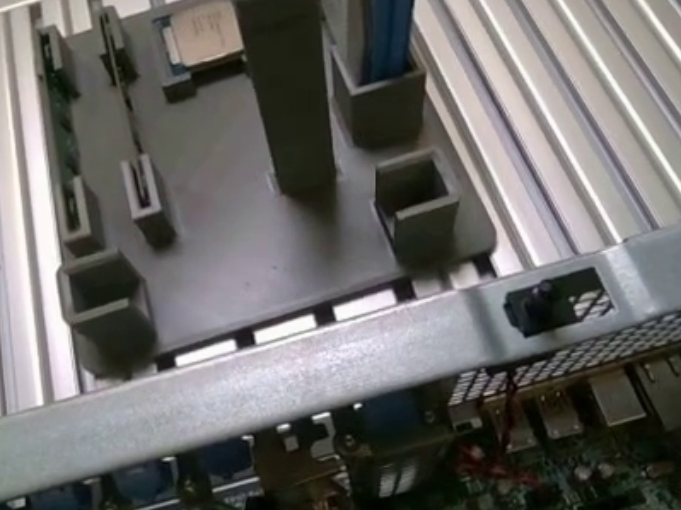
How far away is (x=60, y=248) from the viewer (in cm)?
34.1

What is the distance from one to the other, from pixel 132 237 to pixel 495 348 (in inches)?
9.71

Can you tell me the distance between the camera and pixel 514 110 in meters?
0.366

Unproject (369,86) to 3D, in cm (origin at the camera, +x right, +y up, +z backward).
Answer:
(1.3, 8.1, -32.5)

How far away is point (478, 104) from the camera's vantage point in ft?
1.211

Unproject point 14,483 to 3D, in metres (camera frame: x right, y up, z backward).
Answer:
(-0.063, -0.044, -0.123)

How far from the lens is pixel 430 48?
0.389m

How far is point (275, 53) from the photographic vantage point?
0.823ft

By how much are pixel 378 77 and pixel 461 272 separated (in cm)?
10.1

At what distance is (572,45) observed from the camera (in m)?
0.384

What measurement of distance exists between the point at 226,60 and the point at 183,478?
268mm

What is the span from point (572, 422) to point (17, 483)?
20.0 cm

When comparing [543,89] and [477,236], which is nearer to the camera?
[477,236]

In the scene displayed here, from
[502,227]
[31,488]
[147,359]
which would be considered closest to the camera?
[31,488]

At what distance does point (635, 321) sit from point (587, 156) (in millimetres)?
236

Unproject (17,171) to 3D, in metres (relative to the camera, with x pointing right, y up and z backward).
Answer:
(-0.184, 0.048, -0.365)

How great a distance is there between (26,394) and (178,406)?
21.9cm

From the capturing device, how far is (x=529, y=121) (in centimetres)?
36.3

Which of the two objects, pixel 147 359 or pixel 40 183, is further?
pixel 40 183

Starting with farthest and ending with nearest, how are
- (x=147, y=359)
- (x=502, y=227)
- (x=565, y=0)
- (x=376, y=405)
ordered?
1. (x=565, y=0)
2. (x=502, y=227)
3. (x=147, y=359)
4. (x=376, y=405)

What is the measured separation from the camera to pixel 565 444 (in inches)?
10.52

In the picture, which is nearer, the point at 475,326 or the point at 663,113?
the point at 475,326

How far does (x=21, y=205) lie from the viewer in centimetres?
35.5
